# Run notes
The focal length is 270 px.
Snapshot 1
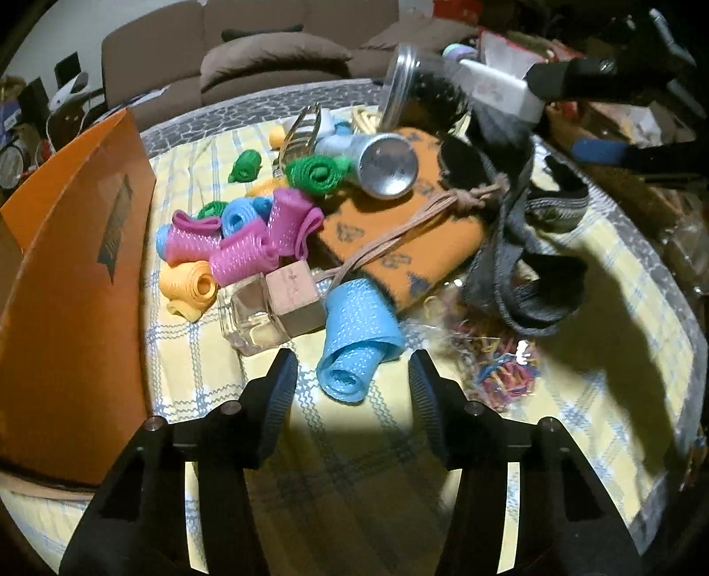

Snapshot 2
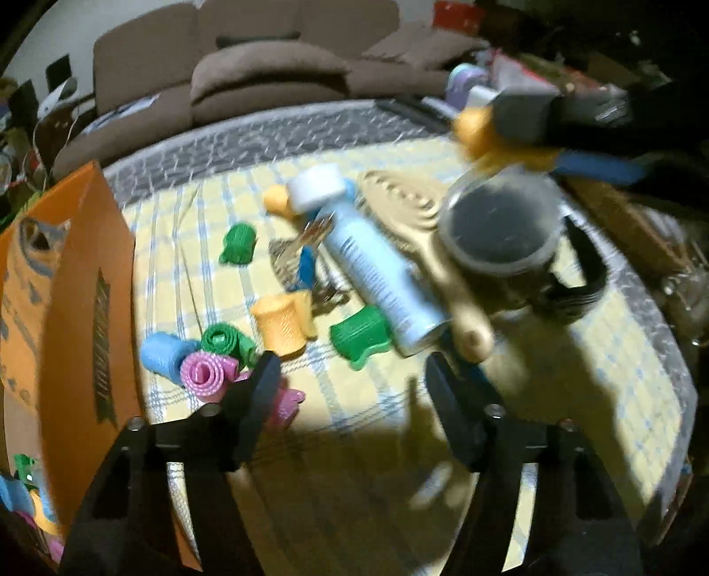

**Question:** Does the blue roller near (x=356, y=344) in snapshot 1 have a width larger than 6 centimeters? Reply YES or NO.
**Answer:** NO.

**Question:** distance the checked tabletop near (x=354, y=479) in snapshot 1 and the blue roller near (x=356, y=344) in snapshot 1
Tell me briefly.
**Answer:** Around 6 centimeters.

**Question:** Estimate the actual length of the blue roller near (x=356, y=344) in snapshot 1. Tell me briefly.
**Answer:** Best guess, 5 centimeters.

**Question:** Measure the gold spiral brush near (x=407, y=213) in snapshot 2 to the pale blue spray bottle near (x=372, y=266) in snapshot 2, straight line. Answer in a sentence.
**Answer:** It's about 6 centimeters.

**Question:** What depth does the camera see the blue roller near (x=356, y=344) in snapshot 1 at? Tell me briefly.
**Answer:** 10 centimeters from the camera.

